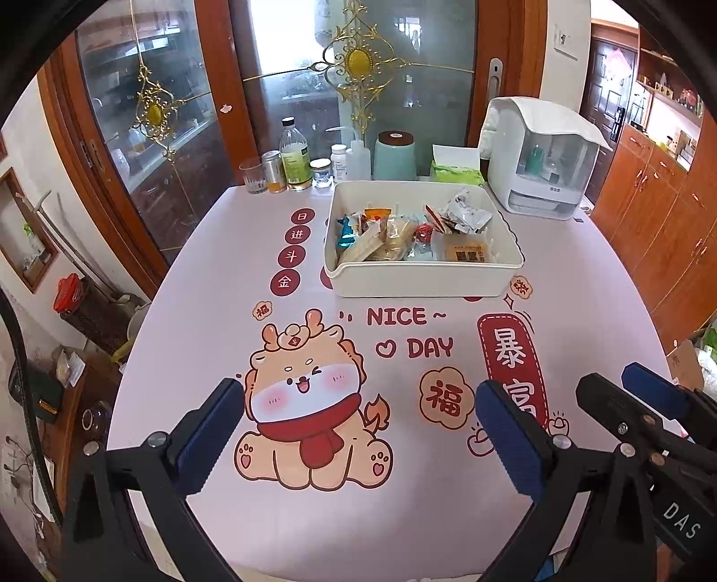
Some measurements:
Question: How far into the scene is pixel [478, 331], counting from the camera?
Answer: 40.0 cm

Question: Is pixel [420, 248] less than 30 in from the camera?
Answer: yes

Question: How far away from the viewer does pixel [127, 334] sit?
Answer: 109.1 cm

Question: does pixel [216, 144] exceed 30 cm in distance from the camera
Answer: yes

